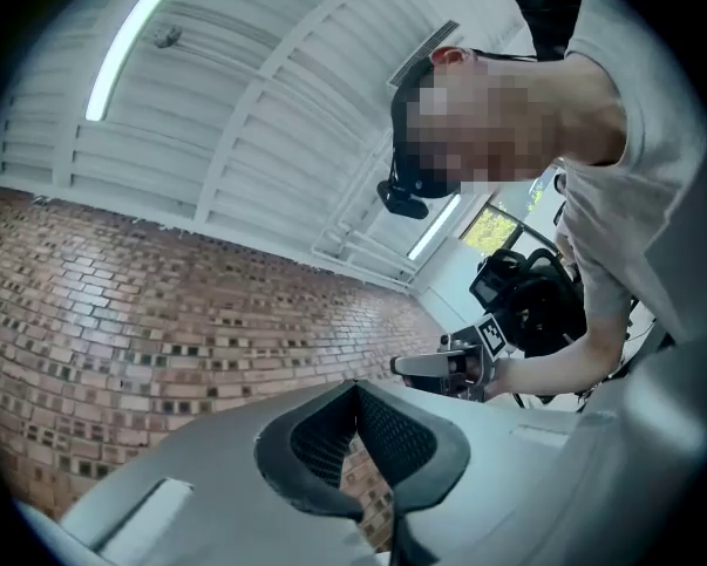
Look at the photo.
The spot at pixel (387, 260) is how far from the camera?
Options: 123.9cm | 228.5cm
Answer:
228.5cm
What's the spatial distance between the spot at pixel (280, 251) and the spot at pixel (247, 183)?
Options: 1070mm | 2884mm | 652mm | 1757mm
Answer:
652mm
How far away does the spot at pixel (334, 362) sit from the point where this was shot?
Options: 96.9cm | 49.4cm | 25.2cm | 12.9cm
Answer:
96.9cm
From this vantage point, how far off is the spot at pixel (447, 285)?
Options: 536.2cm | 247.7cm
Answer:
247.7cm
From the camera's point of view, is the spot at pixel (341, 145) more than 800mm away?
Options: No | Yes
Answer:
Yes
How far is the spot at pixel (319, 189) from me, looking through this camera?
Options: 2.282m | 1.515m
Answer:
1.515m
